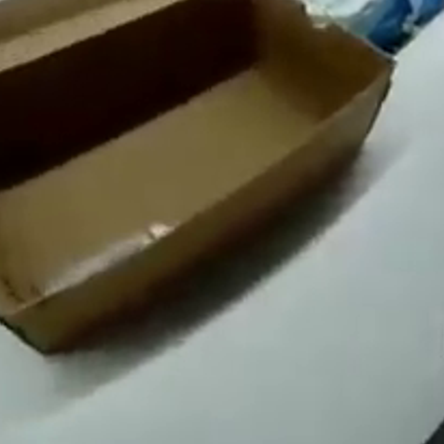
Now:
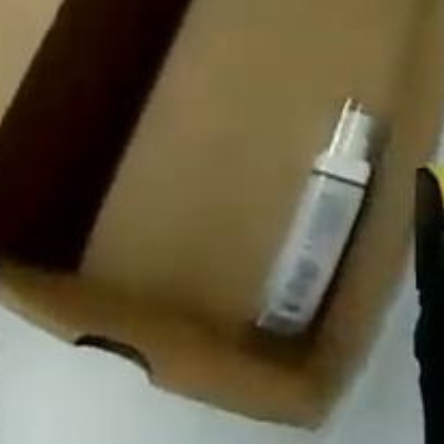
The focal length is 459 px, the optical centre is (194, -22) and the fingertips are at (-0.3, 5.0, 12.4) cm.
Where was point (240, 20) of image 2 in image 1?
[174, 141]
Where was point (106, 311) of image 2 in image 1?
out of view
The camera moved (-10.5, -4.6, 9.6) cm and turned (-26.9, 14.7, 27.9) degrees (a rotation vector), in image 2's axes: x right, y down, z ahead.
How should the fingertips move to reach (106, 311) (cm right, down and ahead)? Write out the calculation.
Same point in image 1: out of view, so can't triangulate
Estimated depth ≈ 15.4 cm
Right of the camera ≈ -3.8 cm
Down from the camera ≈ 14.2 cm
Offset = (right, down, depth) − fingertips = (-3.8, 14.2, 15.4) − (-0.3, 5.0, 12.4) = (-3.5, 9.2, 3.0) cm
Between the fingers? no
